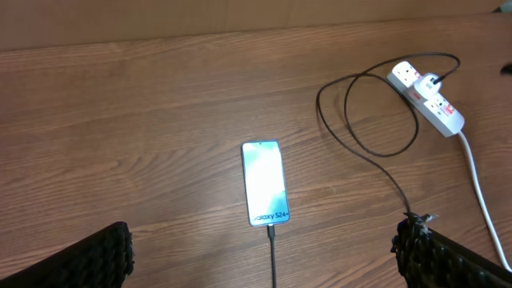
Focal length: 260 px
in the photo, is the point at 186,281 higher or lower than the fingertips Lower
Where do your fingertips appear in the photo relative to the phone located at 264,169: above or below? Below
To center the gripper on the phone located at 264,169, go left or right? Right
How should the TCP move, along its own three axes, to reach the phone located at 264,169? Right: 14 millimeters, then down: 191 millimeters, then forward: 359 millimeters
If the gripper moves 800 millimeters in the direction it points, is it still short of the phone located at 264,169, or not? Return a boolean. False
